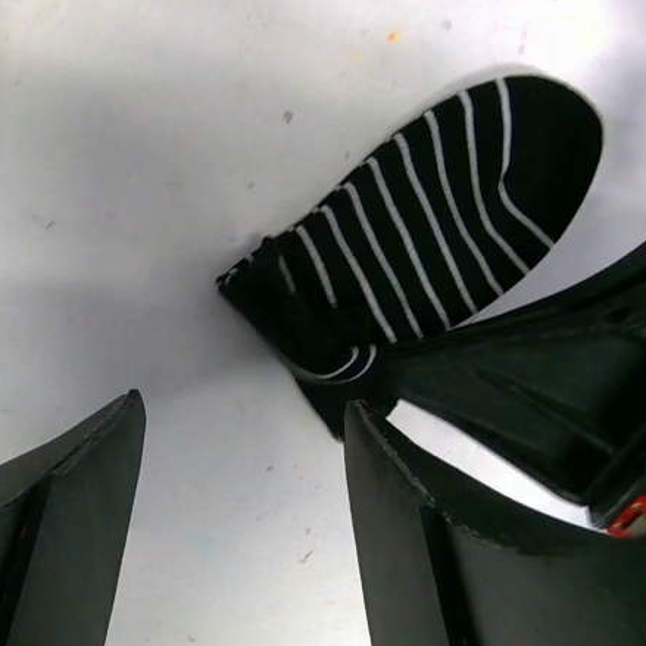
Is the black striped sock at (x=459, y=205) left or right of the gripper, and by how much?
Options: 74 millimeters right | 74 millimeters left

74 millimeters right

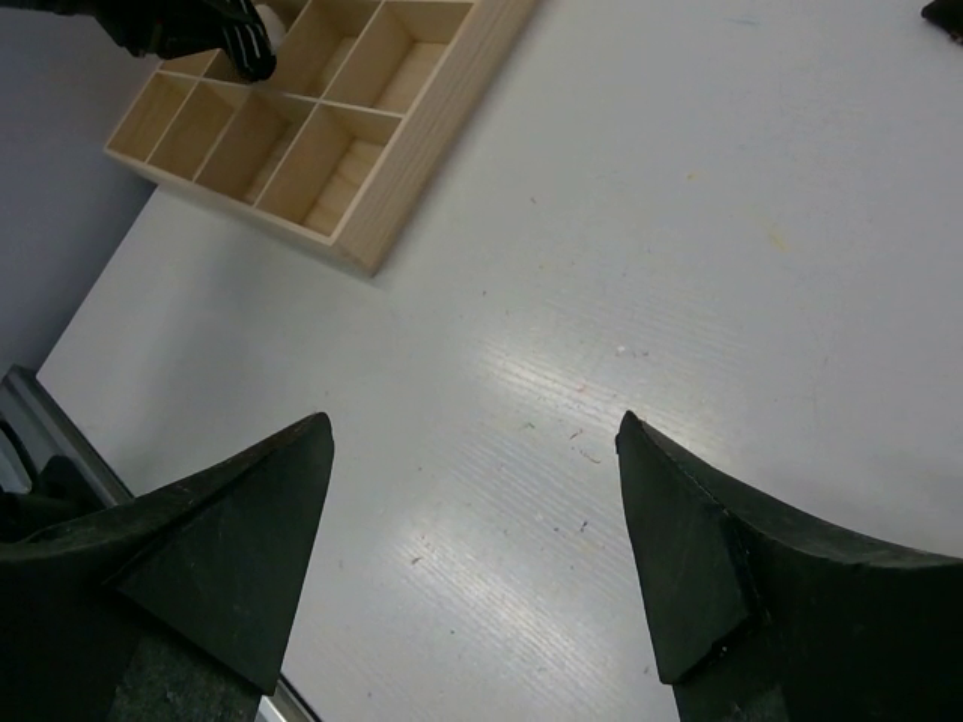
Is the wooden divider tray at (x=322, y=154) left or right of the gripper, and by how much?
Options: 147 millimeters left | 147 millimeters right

147 millimeters left

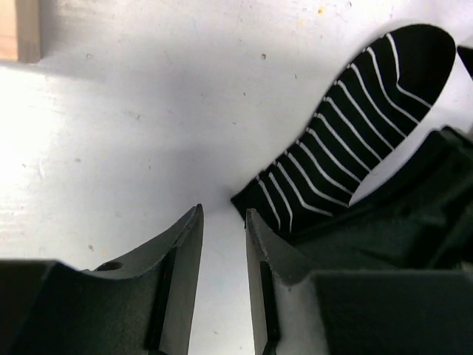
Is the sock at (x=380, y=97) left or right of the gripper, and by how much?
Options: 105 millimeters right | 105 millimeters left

105 millimeters right

